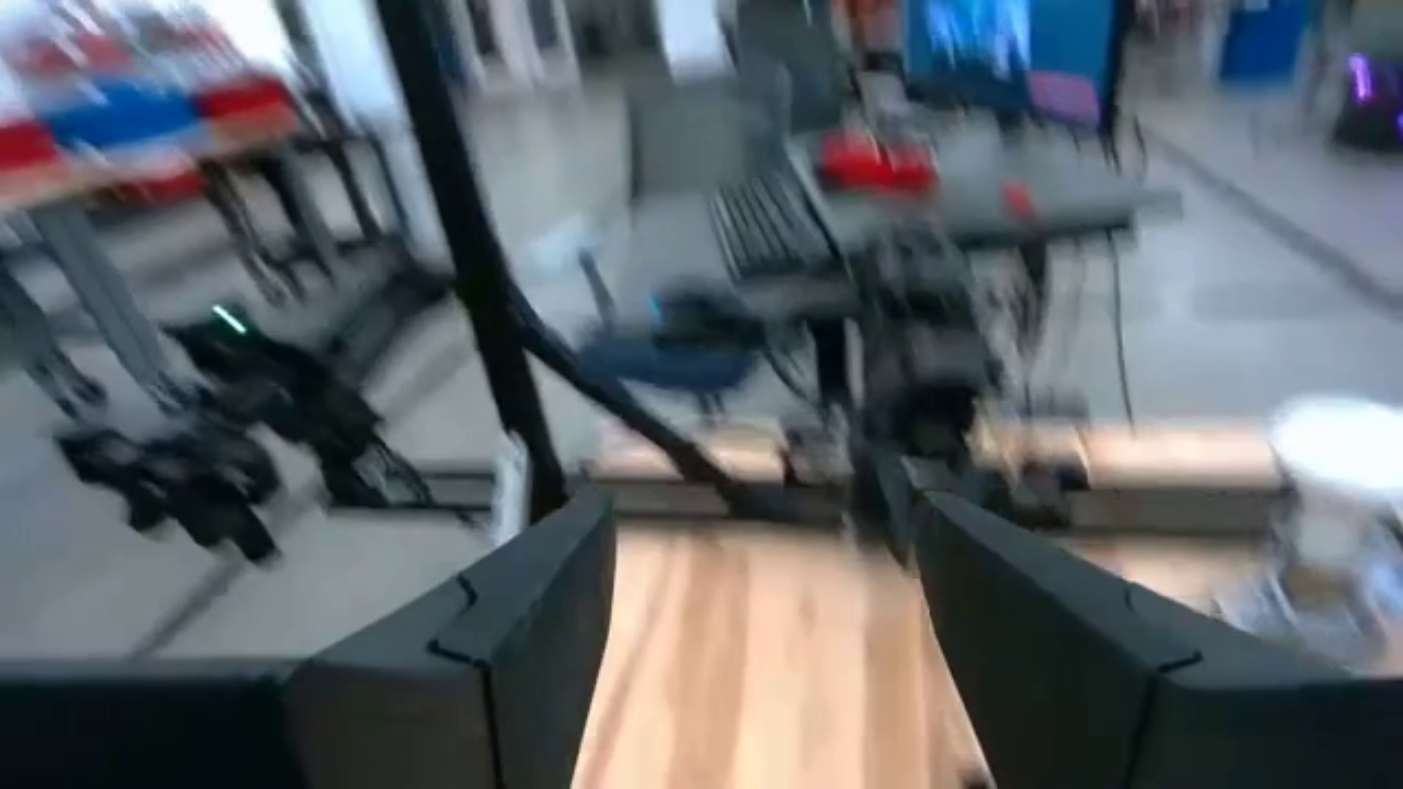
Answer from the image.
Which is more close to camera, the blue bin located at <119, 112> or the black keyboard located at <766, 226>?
the black keyboard
